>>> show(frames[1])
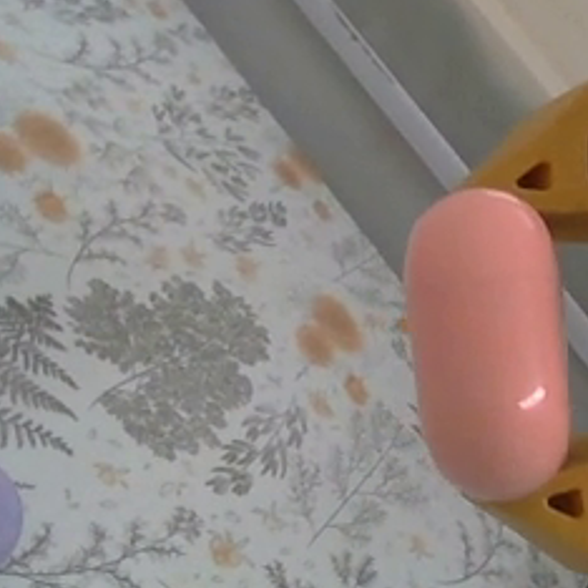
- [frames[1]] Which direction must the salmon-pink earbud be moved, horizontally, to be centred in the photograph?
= left
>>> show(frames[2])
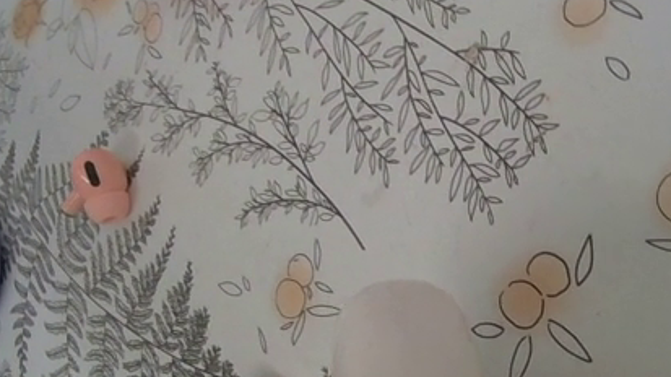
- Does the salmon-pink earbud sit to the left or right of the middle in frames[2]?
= left
